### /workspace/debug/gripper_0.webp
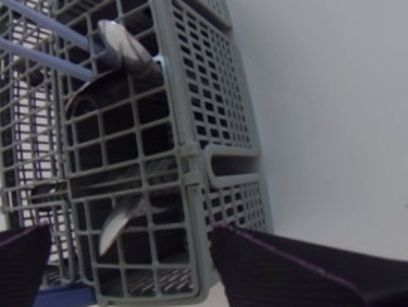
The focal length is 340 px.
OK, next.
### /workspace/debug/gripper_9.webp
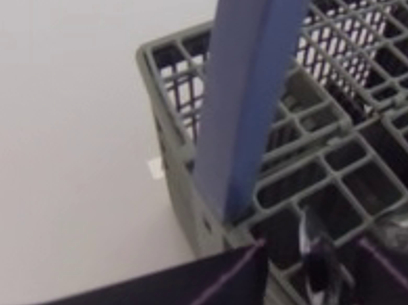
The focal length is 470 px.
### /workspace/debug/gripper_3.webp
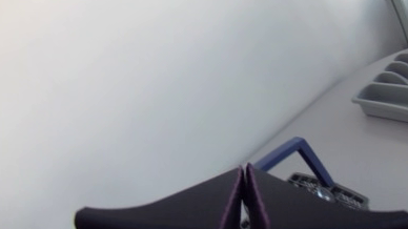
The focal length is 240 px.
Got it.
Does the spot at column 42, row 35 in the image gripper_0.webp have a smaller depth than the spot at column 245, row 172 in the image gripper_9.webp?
no
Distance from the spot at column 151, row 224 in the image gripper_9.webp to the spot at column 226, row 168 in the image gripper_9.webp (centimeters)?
16.1
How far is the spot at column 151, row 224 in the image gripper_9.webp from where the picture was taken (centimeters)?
27.3
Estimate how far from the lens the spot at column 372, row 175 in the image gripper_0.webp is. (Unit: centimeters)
21.2
